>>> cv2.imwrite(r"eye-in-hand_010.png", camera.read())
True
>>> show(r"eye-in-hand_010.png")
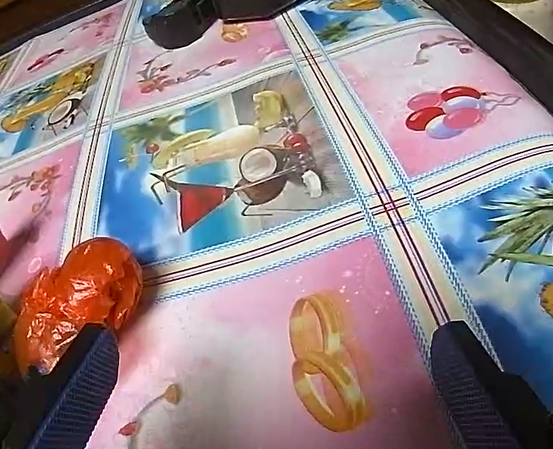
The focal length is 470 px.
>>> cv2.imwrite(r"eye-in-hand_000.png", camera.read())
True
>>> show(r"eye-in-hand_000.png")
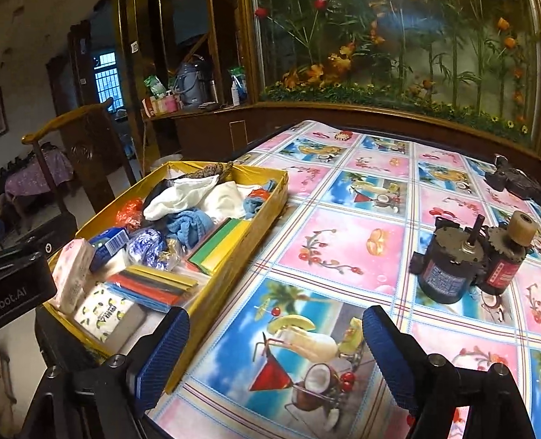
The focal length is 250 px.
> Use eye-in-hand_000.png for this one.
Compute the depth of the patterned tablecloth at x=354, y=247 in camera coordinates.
approximately 30.1 cm
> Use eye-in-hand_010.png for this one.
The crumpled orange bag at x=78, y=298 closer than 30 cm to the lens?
yes
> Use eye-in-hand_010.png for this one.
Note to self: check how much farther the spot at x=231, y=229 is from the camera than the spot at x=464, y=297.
approximately 5.5 cm
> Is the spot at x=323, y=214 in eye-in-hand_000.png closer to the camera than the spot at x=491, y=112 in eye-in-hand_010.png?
no
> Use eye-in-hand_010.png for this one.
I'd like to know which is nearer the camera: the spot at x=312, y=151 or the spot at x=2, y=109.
the spot at x=312, y=151
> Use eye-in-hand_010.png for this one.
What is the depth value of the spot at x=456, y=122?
approximately 22.3 cm
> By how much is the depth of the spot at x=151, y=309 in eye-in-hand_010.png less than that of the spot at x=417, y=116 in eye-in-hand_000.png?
92.3 cm
